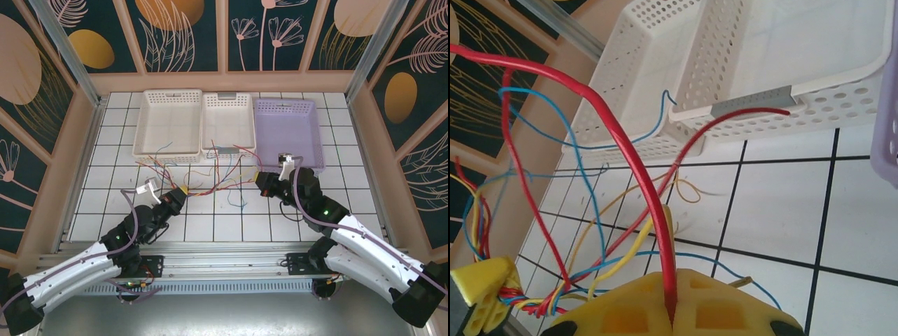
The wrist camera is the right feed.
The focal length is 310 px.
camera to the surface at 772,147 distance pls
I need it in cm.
Roughly 33.8 cm.
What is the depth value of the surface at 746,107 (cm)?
Roughly 27.5 cm.
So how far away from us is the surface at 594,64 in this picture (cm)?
Roughly 89.3 cm.
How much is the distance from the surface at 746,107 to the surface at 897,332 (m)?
Roughly 0.196 m.
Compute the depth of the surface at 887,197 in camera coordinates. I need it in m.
Roughly 0.245 m.
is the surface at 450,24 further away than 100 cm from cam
No.
